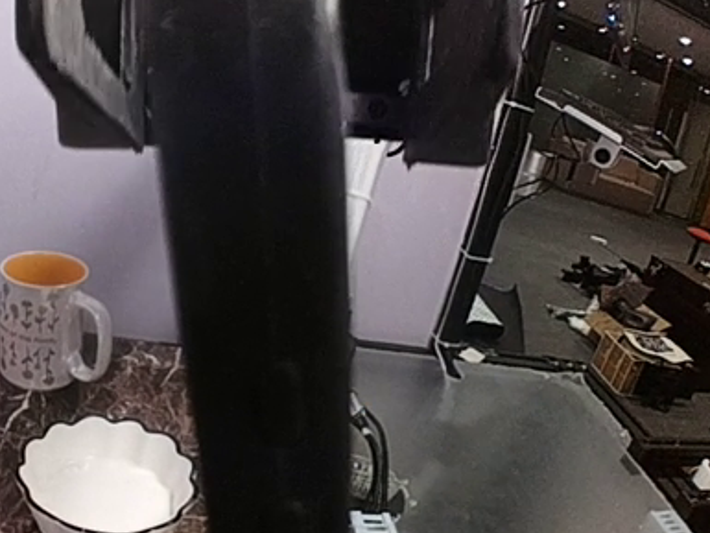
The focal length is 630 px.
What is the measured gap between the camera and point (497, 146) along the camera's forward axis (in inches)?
31.08

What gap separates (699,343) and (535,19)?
2.97 m

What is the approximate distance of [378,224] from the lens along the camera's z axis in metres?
0.81

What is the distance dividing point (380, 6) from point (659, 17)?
17.251 ft

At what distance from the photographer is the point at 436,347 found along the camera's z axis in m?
0.87

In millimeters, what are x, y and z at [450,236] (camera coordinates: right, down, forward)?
(127, -39, 834)

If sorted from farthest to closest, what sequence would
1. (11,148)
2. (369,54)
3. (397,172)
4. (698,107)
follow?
(698,107) > (397,172) > (11,148) > (369,54)

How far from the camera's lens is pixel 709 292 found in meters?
3.10

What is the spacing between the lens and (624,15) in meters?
0.66

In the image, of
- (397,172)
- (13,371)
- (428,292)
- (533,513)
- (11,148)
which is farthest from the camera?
(428,292)

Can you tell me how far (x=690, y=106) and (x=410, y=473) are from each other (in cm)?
504.6

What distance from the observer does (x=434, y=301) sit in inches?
34.19

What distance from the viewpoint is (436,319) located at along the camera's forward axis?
880mm

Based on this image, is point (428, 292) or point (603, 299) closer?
point (428, 292)

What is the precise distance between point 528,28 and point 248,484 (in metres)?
0.77

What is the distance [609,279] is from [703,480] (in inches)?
134.61

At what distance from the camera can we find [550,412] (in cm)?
81.1

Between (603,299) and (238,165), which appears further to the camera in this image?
(603,299)

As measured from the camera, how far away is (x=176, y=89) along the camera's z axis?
4.2 centimetres

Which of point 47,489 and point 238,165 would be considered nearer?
point 238,165

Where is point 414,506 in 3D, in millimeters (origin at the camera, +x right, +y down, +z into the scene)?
(59, 220, 559)

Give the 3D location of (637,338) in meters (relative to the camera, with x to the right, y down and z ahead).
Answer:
(1.473, 0.350, 3.067)

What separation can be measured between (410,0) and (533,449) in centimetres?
64.7
